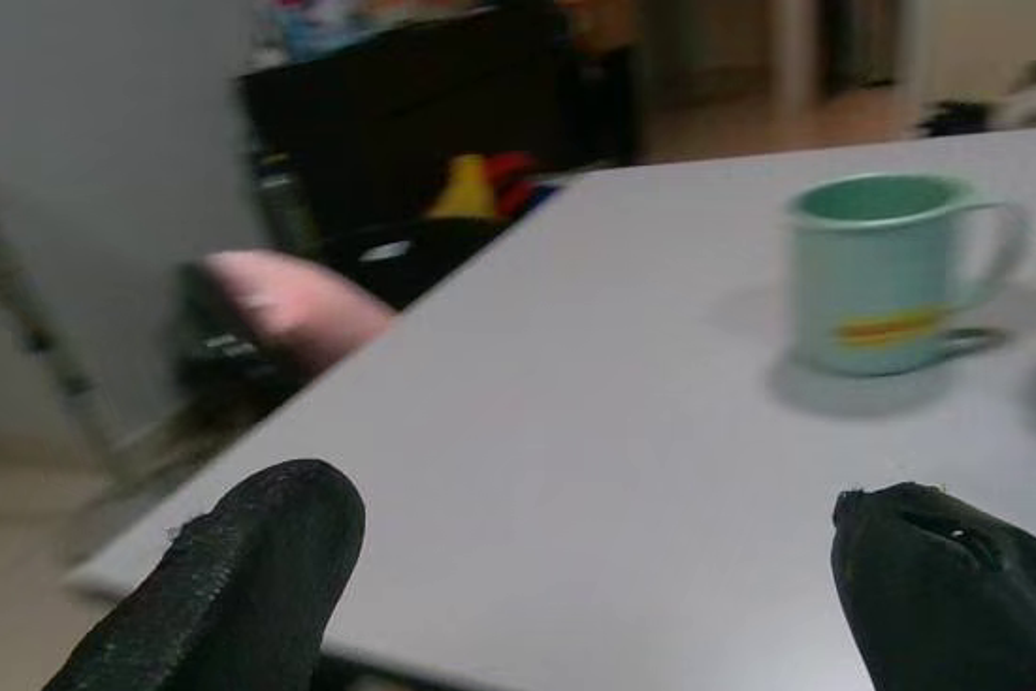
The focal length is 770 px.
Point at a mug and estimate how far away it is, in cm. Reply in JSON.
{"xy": [876, 290], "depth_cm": 34.8}
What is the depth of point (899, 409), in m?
0.348
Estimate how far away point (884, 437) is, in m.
0.333
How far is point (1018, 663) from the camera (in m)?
0.065
